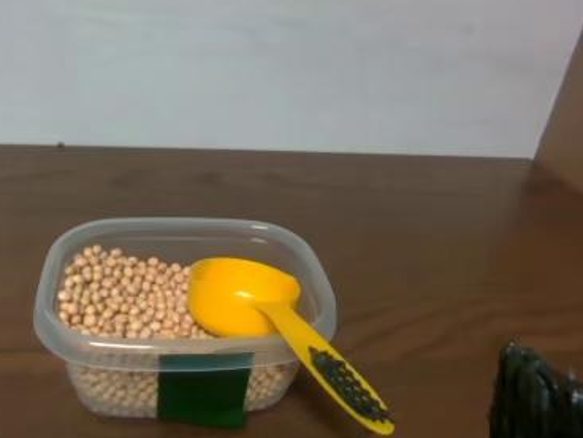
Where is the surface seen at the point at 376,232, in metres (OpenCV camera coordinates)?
(0.078, 0.013, 0.505)

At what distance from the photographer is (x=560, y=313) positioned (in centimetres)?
44.0

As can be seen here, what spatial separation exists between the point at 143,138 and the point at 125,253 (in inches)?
11.84

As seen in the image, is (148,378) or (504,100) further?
(504,100)

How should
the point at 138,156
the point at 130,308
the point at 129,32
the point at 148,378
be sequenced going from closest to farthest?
the point at 148,378 < the point at 130,308 < the point at 129,32 < the point at 138,156

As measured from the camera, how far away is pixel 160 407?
0.872 ft

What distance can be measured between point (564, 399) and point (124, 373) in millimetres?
210

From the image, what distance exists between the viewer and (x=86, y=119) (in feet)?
1.815

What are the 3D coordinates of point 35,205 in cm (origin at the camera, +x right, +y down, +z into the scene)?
(-23.6, -1.2, 44.8)

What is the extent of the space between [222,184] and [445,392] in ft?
0.990

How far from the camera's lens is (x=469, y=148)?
713 mm

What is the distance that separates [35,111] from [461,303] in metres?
0.466

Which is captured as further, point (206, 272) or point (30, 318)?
point (30, 318)

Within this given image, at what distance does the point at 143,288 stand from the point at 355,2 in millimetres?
424

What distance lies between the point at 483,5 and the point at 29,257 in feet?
1.834

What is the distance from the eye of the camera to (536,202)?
0.621 meters

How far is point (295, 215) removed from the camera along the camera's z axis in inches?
19.98

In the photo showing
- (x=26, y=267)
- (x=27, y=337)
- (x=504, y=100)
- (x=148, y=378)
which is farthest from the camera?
(x=504, y=100)

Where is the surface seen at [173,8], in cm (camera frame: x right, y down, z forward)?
(-12.3, -21.8, 52.4)

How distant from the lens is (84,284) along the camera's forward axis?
0.899ft

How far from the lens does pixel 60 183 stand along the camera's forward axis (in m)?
0.490

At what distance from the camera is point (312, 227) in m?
0.491

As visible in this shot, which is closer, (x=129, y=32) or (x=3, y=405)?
(x=3, y=405)
